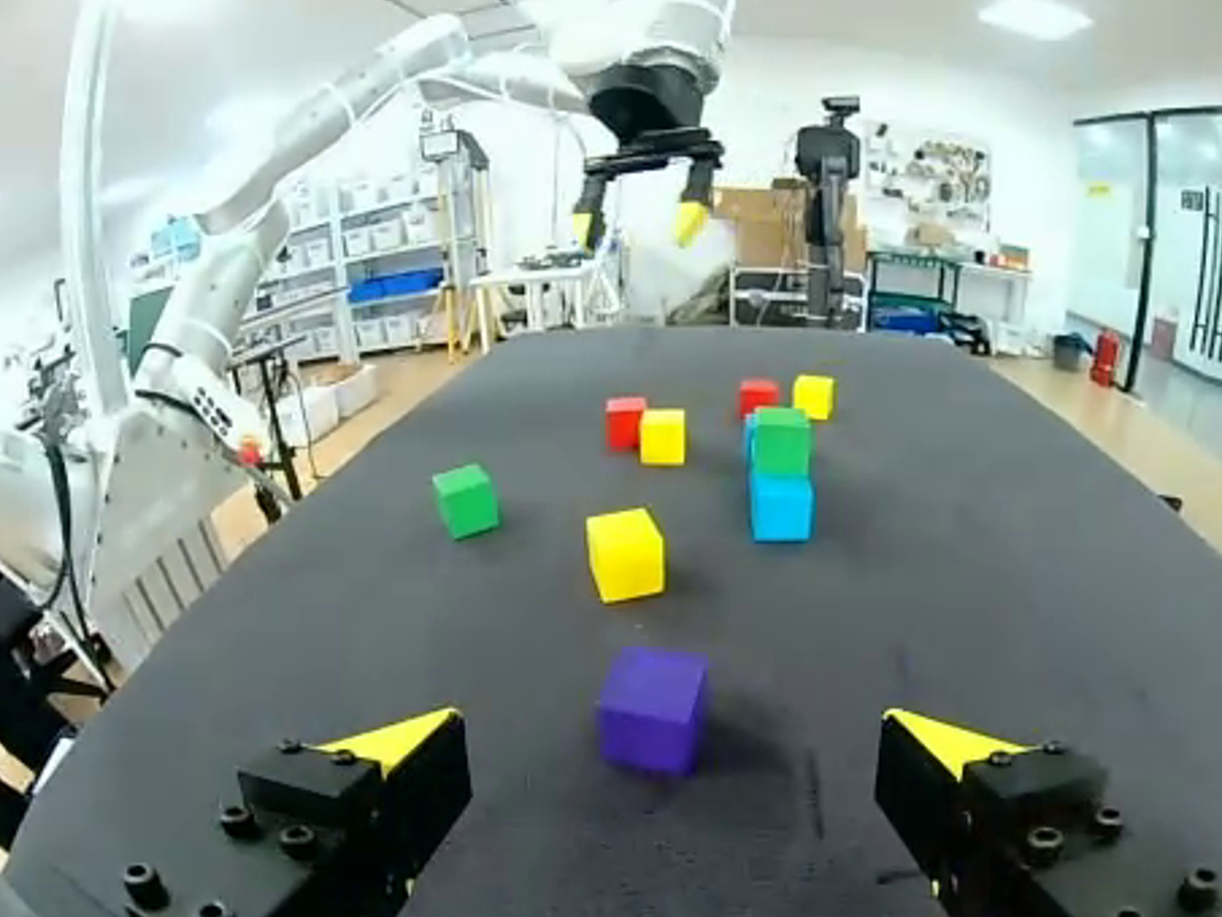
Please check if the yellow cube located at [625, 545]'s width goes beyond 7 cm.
no
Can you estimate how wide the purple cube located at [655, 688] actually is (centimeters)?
around 3.2 cm
